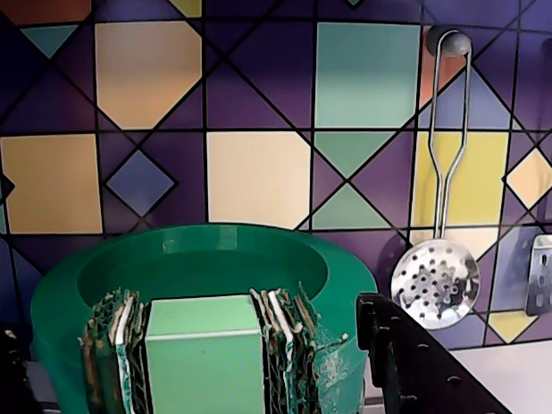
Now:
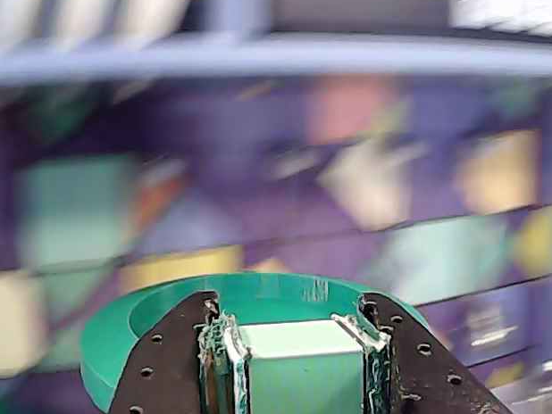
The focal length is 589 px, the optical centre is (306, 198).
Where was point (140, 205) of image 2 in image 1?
[428, 75]
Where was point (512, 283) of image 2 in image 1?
out of view
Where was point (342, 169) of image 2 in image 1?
out of view
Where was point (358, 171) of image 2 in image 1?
out of view
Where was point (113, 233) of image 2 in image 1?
[398, 101]
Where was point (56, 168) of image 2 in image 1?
[351, 28]
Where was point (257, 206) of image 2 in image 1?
[541, 90]
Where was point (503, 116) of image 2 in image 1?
out of view
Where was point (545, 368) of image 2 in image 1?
out of view
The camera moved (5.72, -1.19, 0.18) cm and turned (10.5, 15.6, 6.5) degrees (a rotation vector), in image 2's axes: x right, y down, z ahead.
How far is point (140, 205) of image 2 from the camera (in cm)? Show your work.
Same point in image 1: (428, 75)
Lens distortion: small
Without the rotation = (428, 75) rotated by (-10.5, -15.6, -6.5) degrees = (257, 183)
Shift in x = 257 - 140 = 117 px
Pixels from centre = 257 - 306 = -49 px
Depth = (focal length * move right - pixels from centre * move ahead) / shift = (589 * 5.72 - (-49) * 0.18) / 117 = (3369.08 - (-8.82)) / 117 = 3377.9 / 117 = 28.9 cm
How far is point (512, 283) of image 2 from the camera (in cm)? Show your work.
Same point in image 1: out of view, so can't triangulate
Depth by eye ≈ 39.5 cm
